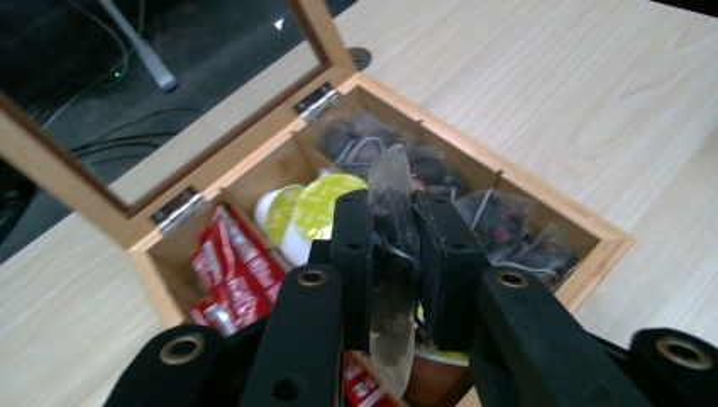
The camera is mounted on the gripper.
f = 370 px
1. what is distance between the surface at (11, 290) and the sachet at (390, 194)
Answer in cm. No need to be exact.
Approximately 45cm.
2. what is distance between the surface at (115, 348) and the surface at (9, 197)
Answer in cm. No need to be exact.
Approximately 156cm.
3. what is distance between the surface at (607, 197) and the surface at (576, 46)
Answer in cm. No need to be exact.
Approximately 18cm.
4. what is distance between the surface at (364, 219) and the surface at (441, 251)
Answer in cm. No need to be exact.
Approximately 2cm.
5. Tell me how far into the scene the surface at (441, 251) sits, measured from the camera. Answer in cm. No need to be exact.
About 8cm from the camera.
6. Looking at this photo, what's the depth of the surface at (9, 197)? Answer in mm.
Around 1386mm.
